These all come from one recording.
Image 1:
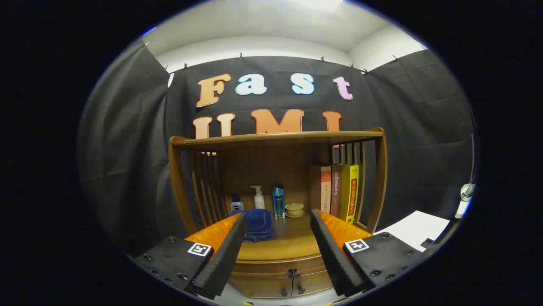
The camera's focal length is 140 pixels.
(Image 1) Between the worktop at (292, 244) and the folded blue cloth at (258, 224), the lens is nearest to the worktop.
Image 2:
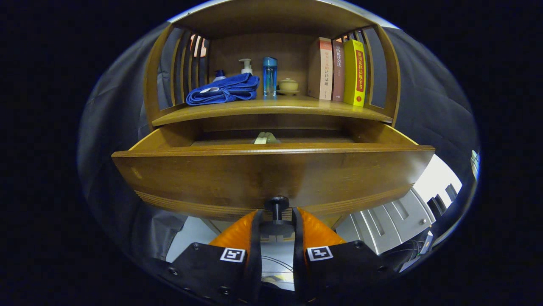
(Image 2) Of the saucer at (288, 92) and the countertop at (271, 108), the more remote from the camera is the saucer.
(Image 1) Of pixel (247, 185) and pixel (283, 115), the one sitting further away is pixel (283, 115).
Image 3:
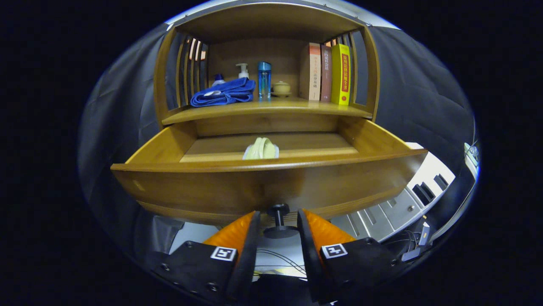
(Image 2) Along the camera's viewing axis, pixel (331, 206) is 15.7 centimetres out.
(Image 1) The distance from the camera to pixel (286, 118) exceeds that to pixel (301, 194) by 16.3 centimetres.
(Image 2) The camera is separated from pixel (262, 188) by 13.4 centimetres.
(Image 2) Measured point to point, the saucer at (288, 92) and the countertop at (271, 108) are 29.6 centimetres apart.
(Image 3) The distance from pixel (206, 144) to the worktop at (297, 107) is 29.5 centimetres.
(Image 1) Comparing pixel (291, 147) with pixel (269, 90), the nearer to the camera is pixel (291, 147).
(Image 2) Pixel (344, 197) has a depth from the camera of 15.3 centimetres.
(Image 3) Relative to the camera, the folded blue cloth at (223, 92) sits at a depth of 32.0 centimetres.
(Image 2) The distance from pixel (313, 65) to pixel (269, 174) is 50.2 centimetres.
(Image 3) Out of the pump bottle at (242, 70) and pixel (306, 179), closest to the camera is pixel (306, 179).
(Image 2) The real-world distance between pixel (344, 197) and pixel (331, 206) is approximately 2.1 centimetres.
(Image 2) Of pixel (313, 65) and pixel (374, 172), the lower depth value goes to pixel (374, 172).
